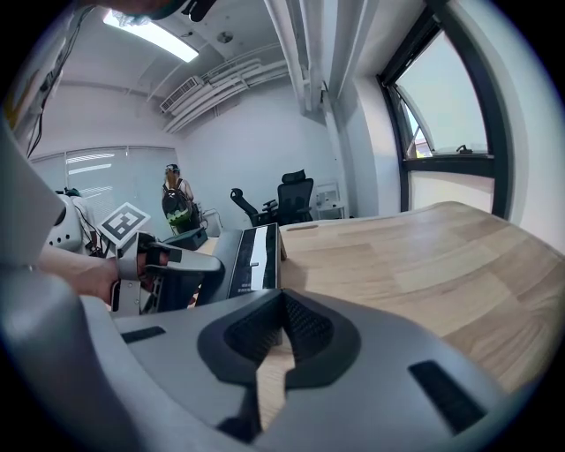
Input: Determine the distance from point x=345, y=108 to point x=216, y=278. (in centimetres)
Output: 196.2 cm
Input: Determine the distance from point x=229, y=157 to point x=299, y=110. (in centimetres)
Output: 146.1 cm
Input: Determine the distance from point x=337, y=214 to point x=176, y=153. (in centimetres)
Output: 342.6 cm
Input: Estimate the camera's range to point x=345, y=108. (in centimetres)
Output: 118.6 cm
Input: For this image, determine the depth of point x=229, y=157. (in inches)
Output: 87.1 in
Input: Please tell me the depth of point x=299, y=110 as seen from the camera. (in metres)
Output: 1.733 m
